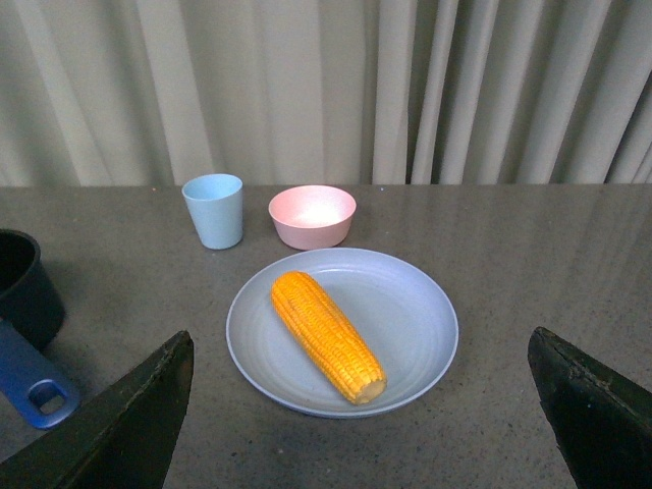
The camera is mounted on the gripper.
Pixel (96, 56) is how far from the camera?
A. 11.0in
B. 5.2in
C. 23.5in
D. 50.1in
C
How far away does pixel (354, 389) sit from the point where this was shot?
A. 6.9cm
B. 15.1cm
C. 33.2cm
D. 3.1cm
C
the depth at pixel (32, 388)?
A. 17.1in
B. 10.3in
B
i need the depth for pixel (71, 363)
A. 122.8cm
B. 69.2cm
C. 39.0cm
C
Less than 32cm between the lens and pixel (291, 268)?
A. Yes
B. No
B
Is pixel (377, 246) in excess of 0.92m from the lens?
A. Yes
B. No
B
